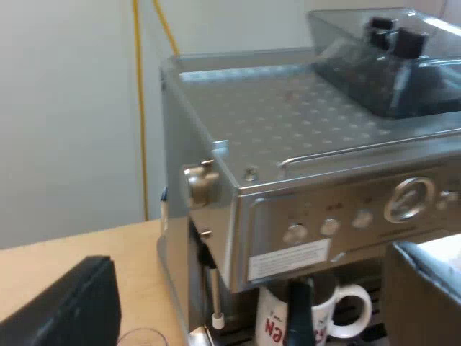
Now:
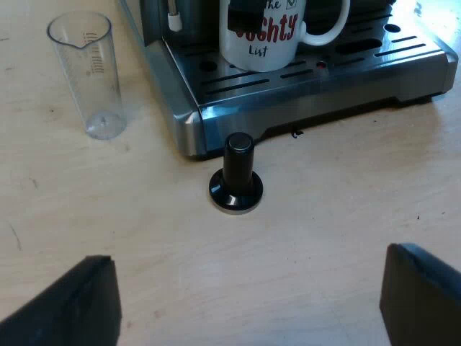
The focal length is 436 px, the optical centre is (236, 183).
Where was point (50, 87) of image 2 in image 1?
out of view
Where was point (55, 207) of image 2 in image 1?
out of view
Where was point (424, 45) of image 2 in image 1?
hidden
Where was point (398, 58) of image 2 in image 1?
out of view
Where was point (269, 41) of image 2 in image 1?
out of view
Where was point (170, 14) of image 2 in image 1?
[214, 316]
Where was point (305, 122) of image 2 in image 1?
out of view
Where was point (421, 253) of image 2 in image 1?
on the gripper
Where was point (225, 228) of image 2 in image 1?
out of view
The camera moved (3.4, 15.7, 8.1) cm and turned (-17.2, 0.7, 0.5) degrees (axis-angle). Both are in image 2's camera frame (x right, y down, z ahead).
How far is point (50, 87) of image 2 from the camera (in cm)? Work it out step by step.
Match in image 1: out of view, so can't triangulate
Depth ~ 48.3 cm
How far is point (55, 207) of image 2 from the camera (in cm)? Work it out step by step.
Match in image 1: out of view, so can't triangulate
Depth ~ 38.6 cm
